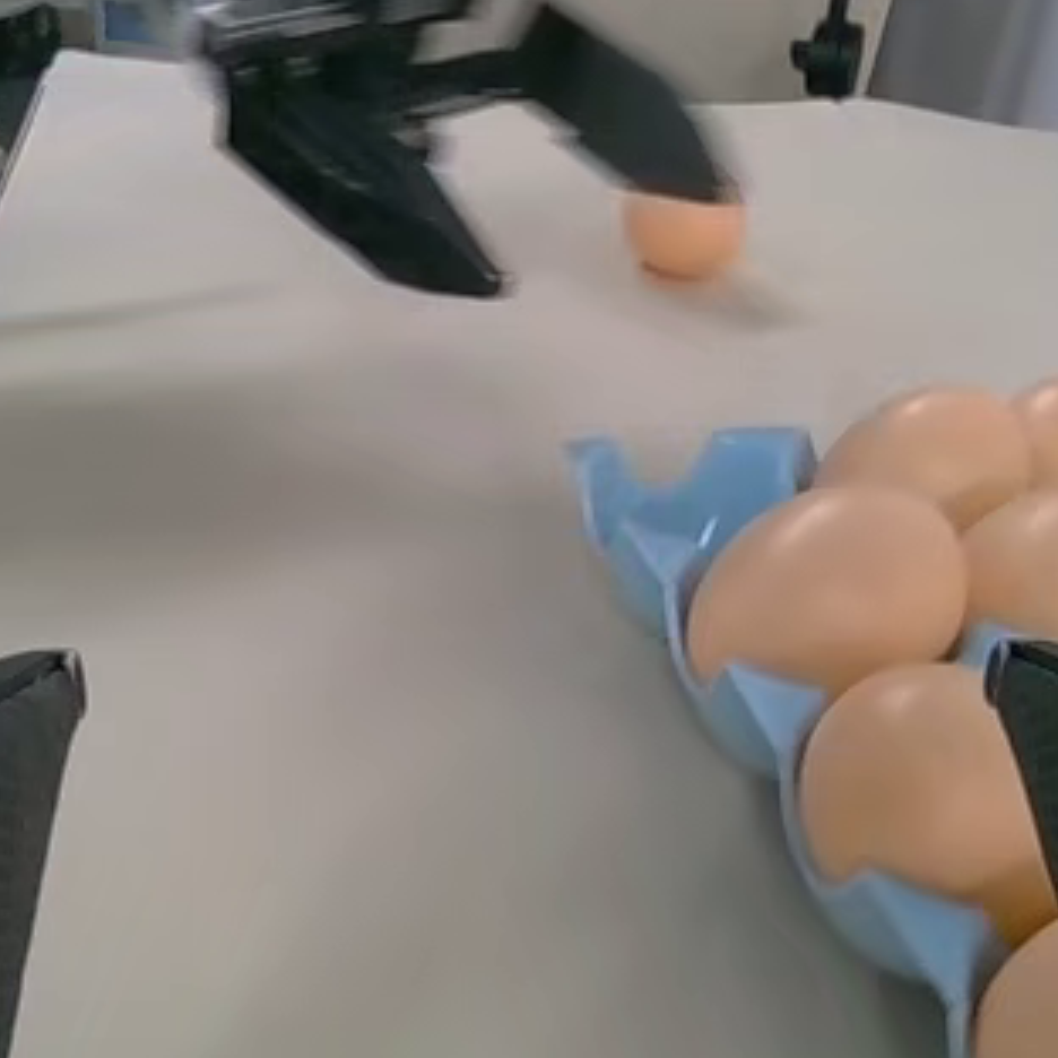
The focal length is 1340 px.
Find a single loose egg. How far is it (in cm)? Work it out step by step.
Location: (686, 235)
Endpoints: (629, 239), (744, 239)
Size in pixels = 744 - 629 = 115 px
Actual size ≈ 3.9 cm
Depth = focal length * actual size / size in pixels = 1340 * 3.9 / 115 = 45.4 cm
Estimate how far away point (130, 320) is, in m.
0.390
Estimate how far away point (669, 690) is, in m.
0.270
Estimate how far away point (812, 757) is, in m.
0.205
